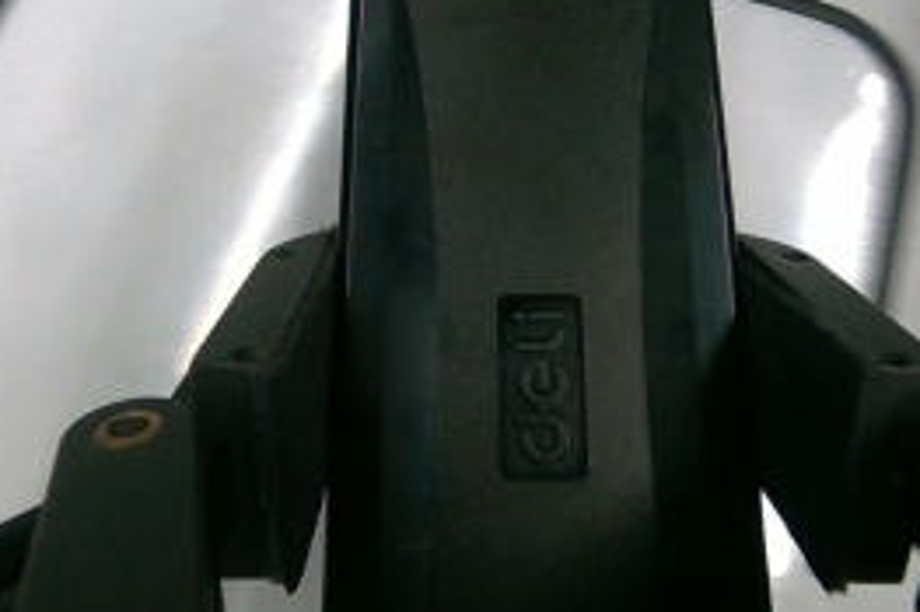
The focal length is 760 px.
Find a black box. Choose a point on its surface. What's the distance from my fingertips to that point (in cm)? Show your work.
Where the fingertips would meet: pixel (530, 292), depth ≈ 11.4 cm
Black box: pixel (536, 330), depth ≈ 8.1 cm
Ahead = object depth − fingertip depth = 8.1 − 11.4 = -3.3 cm
Right of the fingertips ≈ -0.2 cm
Down from the fingertips ≈ 0.2 cm
Distance = √(ahead² + right² + down²) = √((-3.3)² + (-0.2)² + 0.2²) = 3.3 cm
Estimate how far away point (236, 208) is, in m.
0.130
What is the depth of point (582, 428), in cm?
7.8
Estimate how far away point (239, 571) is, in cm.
6.8
